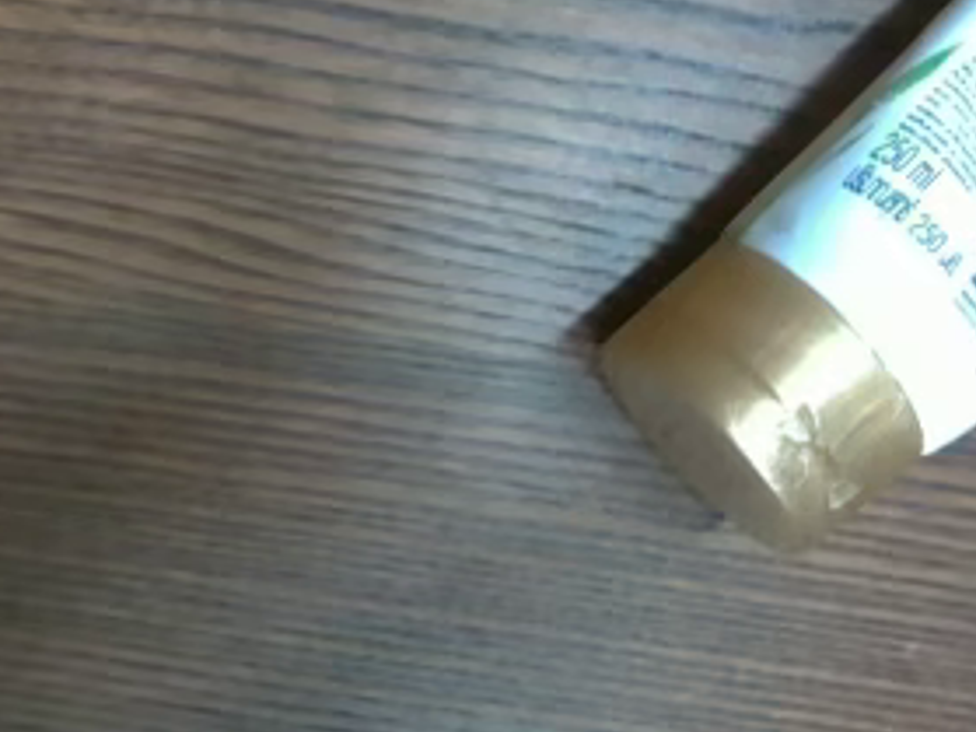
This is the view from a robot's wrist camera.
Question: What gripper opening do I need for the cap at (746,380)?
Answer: 1.8 inches

